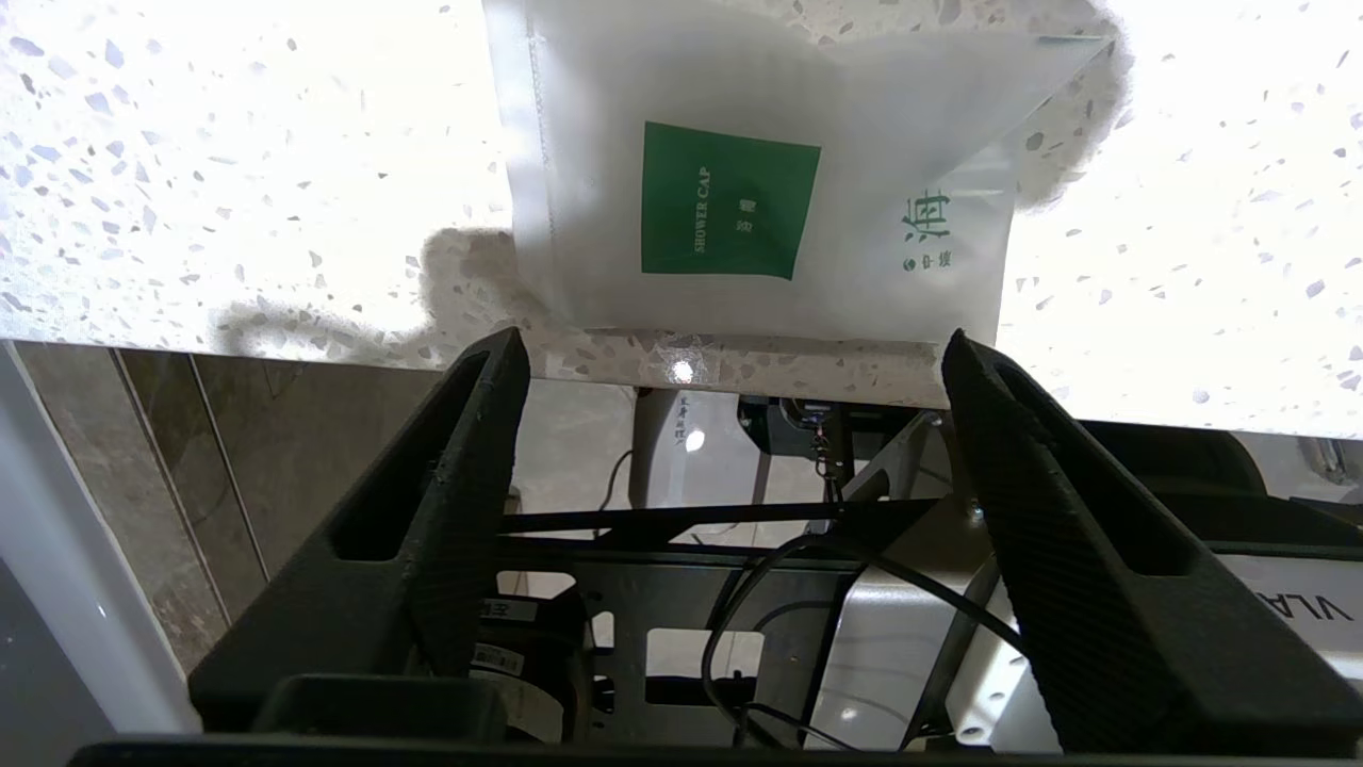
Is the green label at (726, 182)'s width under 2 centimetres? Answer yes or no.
No.
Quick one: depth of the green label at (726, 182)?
Maybe 12.6 centimetres.
